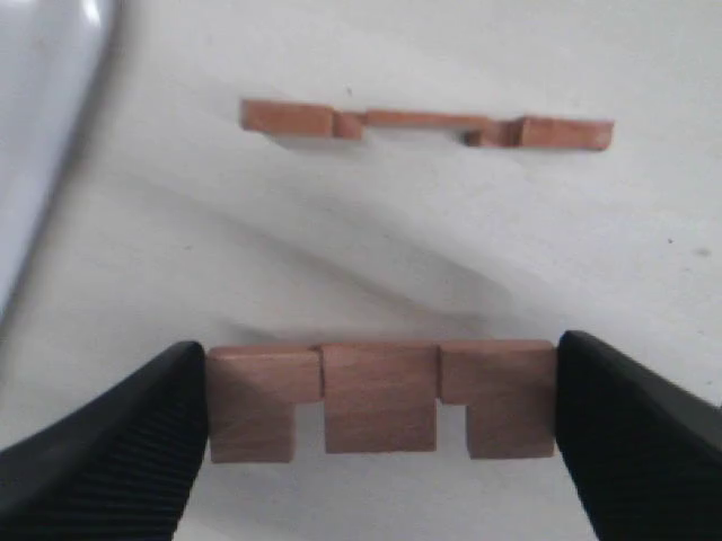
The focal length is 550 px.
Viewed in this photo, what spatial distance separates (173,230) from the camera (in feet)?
0.452

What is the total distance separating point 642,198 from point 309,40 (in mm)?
90

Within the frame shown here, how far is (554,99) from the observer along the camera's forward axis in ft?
0.439

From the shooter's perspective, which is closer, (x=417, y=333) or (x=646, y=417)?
(x=646, y=417)

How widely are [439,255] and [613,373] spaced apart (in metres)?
0.055

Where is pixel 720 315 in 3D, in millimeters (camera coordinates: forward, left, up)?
(148, -95, -18)

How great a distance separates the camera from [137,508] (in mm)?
88

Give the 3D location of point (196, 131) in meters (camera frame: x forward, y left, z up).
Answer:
(0.133, 0.039, 0.028)

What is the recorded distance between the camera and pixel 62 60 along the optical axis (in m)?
0.122

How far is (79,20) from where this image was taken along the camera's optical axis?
4.71 inches

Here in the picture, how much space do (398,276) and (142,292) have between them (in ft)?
0.213

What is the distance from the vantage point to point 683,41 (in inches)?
5.20

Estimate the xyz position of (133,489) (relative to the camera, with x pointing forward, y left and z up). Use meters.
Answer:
(0.088, 0.035, -0.038)

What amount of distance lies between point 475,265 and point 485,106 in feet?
0.129

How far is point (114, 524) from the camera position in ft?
0.266

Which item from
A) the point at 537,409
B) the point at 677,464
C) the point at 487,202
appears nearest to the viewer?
the point at 677,464

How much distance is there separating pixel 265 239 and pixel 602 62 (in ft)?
0.299

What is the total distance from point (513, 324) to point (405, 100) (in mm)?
64

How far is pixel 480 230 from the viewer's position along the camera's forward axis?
0.140 m

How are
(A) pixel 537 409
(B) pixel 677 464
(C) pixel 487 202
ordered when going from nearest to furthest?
(B) pixel 677 464 < (A) pixel 537 409 < (C) pixel 487 202

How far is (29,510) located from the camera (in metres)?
0.061

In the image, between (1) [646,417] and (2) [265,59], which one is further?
(2) [265,59]

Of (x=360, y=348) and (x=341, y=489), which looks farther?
(x=341, y=489)
